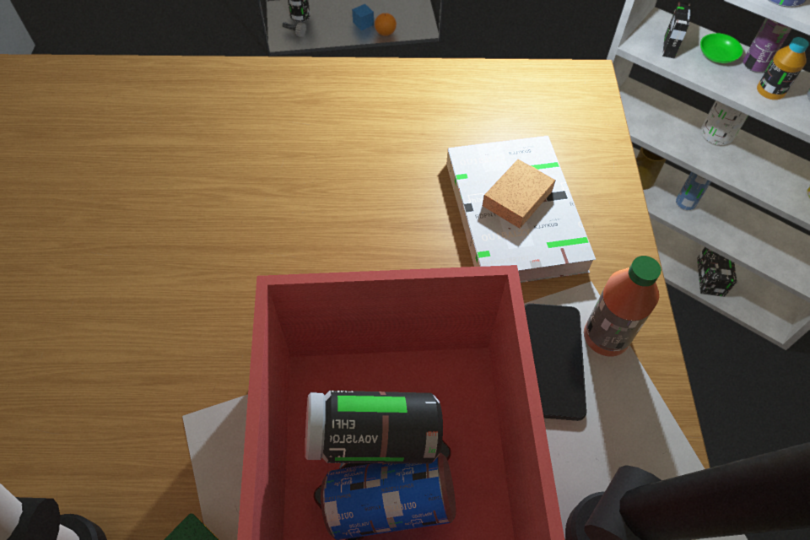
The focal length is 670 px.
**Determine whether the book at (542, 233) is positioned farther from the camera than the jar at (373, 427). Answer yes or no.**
yes

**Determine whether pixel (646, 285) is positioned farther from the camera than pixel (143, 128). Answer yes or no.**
no

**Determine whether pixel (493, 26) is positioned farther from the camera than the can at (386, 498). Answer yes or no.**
yes

